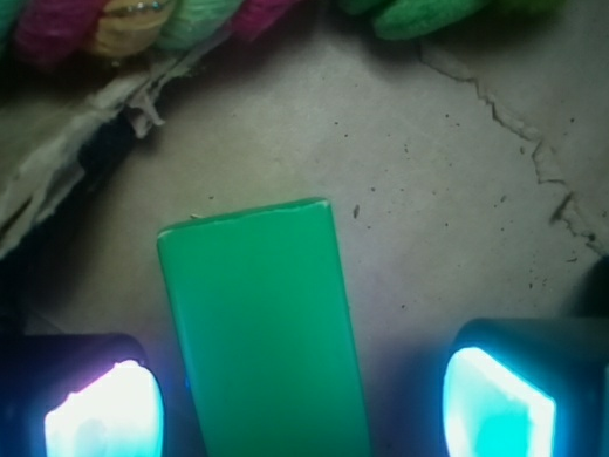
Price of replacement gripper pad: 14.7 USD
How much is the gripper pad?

The replacement gripper pad costs 14.7 USD.

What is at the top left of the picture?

It is a thick, multicoloured twisted rope or yarn.

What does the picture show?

A close-up view of a green block on a worn, cracked grey-beige surface, with colourful twisted rope at the top and brightly glowing gripper tips at the lower left and right.

Report the depth value at the green block at pixel <267, 347>. (in meters)

0.090 meters

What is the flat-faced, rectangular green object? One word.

Block

